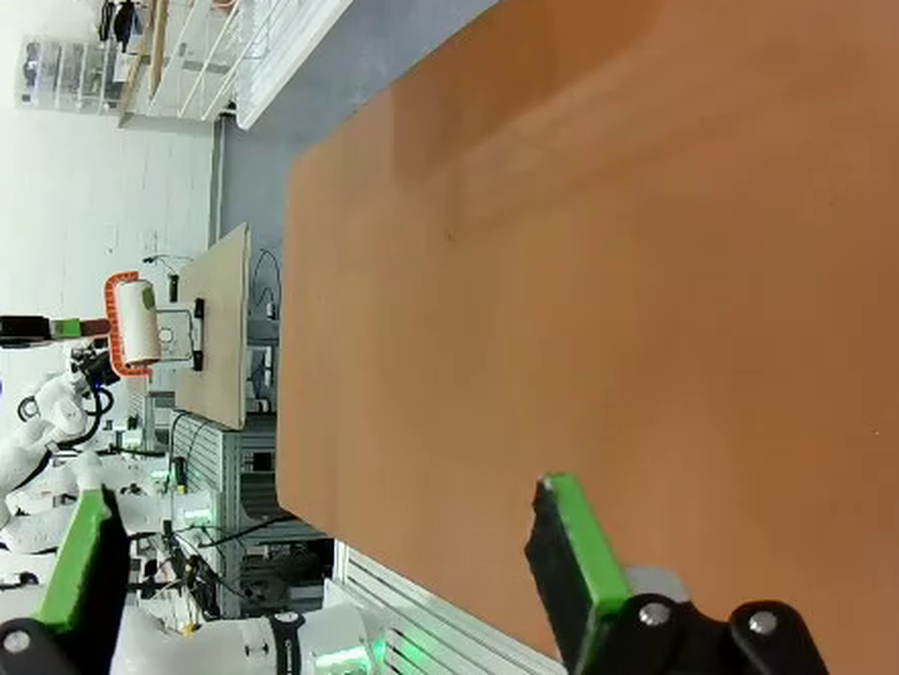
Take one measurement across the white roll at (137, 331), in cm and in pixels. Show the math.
Physical span ≈ 10.5 cm
Opposite edges: (133, 282), (141, 366)
Span in the image = √((141 - 133)² + (366 - 282)²) = 84 px
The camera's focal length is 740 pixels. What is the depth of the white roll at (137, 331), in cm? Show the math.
Depth = focal length · physical span / span in the image = 740 · 10.5 / 84 = 92.5 cm
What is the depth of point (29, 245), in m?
3.198
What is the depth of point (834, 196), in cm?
35.1
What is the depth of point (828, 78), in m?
0.352
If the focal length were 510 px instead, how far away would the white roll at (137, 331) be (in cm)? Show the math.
Depth = focal length · physical span / span in the image = 510 · 10.5 / 84 = 63.8 cm
